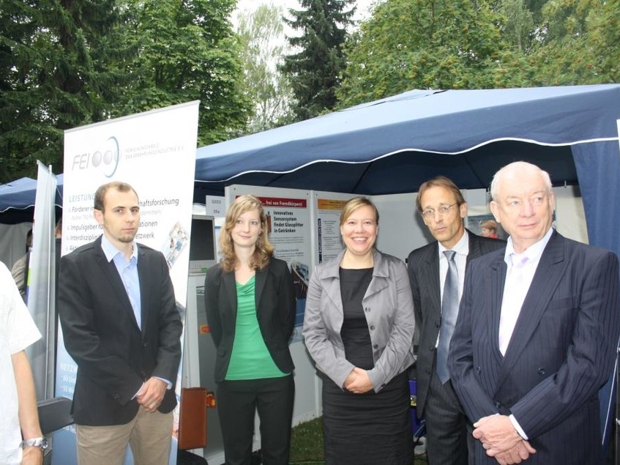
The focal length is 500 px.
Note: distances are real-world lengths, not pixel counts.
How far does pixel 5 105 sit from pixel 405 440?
12.0 metres

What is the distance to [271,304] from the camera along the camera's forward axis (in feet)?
9.21

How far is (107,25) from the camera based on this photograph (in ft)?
41.6

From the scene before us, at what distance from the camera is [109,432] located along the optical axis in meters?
2.40

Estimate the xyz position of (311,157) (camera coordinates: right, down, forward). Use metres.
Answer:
(0.01, -0.46, 3.07)

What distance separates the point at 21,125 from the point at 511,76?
37.4 feet

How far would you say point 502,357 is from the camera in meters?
1.80

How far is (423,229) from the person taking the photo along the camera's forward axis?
17.8 feet

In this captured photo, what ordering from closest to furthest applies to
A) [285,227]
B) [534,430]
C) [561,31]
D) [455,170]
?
[534,430] → [285,227] → [455,170] → [561,31]

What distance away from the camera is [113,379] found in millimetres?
2336

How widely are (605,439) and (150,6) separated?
17.7 m

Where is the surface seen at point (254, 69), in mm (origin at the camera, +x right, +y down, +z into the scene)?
(-2423, -7088, 22013)

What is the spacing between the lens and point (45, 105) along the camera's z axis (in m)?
11.6

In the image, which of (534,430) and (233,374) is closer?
(534,430)

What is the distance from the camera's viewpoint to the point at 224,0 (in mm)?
17459

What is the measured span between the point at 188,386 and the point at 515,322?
2490 millimetres

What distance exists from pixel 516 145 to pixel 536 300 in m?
2.91

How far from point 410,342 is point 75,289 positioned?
1627mm

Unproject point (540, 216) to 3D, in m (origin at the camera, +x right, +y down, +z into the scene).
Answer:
(0.83, -0.06, 1.79)

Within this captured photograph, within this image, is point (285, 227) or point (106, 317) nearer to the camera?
point (106, 317)

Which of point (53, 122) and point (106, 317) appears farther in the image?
point (53, 122)

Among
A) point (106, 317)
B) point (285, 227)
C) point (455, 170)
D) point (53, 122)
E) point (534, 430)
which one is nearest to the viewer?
point (534, 430)

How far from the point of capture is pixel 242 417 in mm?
2723
